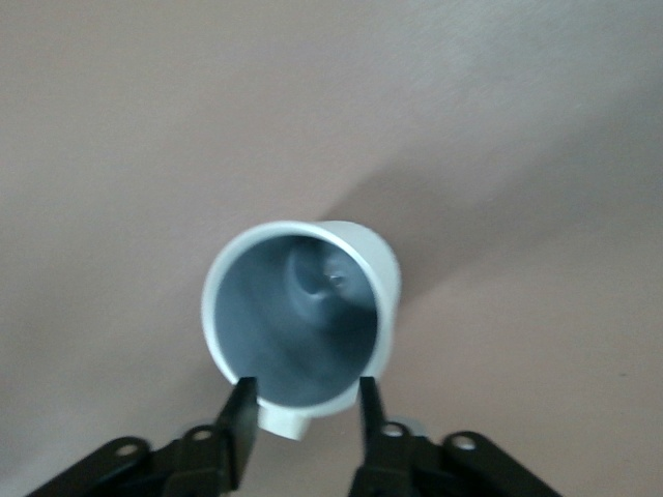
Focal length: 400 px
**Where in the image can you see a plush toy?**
plush toy not found

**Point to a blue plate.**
not visible

